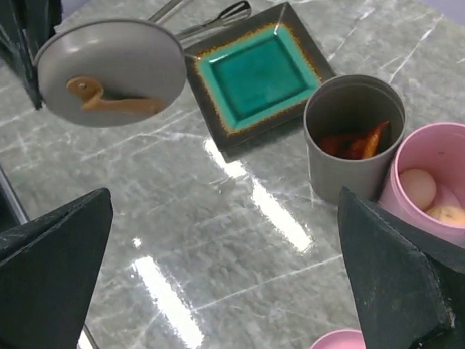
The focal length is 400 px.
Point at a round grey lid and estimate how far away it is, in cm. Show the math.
Position in the image: (134, 56)
Edge pixels: (40, 83), (184, 61)
Apparent size = sqrt((184 - 40)^2 + (83 - 61)^2) = 146 px
Actual size: about 9.9 cm
Depth = focal length * actual size / apparent size = 400 * 9.9 / 146 = 27.1 cm
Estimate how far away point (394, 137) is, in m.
0.447
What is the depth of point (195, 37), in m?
0.706
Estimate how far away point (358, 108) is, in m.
0.474
